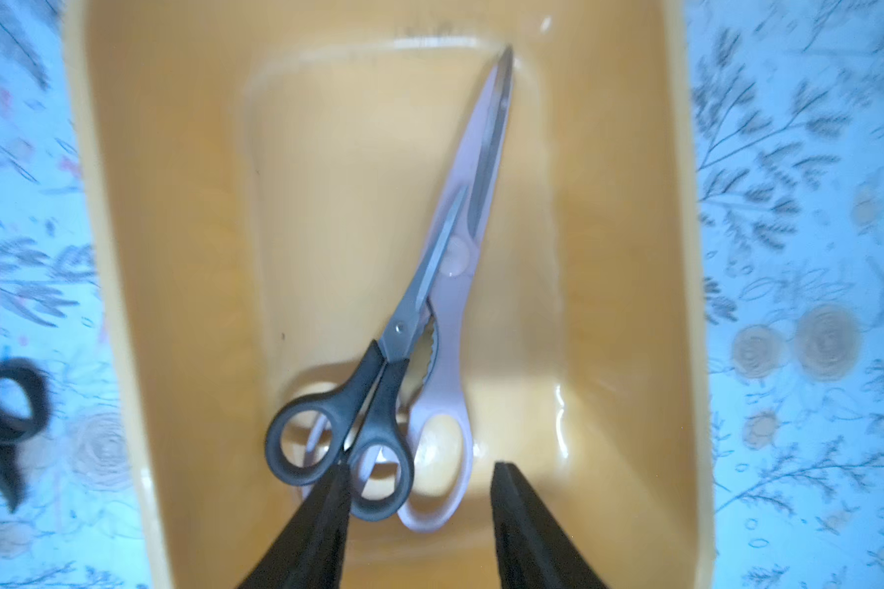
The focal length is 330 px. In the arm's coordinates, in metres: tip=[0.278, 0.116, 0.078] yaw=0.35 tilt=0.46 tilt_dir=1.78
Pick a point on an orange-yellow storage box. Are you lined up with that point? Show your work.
Orange-yellow storage box: pixel (104, 251)
Spot straight below the gripper: (414, 412)
Error right in the picture ≈ -0.082 m
Error up in the picture ≈ 0.060 m
Picture right, in the arm's axes = (cos(yaw), sin(yaw)) = (cos(0.35), sin(0.35)) = (0.939, 0.343)
Picture up, in the arm's axes = (-sin(yaw), cos(yaw)) = (-0.343, 0.939)
Move = error right × picture right + error up × picture up = -0.082 × (0.939, 0.343) + 0.060 × (-0.343, 0.939) = (-0.098, 0.028) m
Target = tip + move = (0.278, 0.116) + (-0.098, 0.028) = (0.180, 0.144) m
Length of the move = √((-0.098)² + 0.028²) = 0.102 m
Lined up (within 0.02 m)? 0.102 ≥ 0.02, so no
